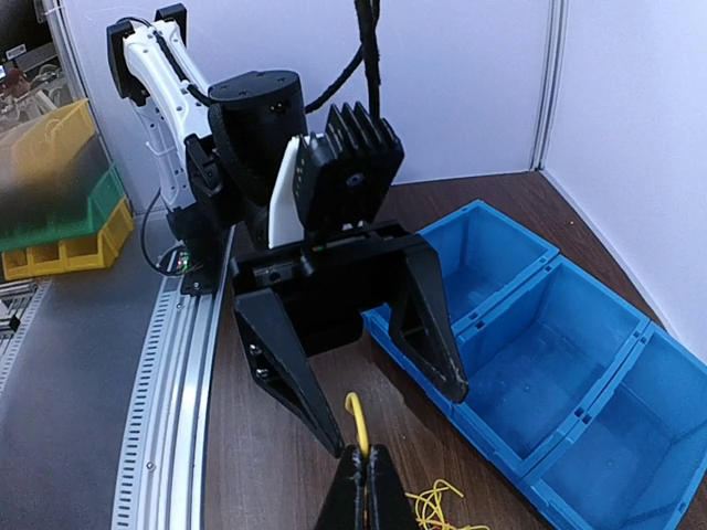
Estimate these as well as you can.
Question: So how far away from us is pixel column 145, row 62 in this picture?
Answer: 11.5 in.

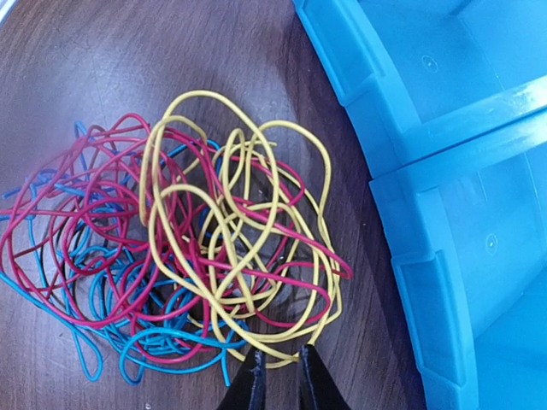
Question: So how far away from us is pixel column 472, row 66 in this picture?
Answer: 8.3 in.

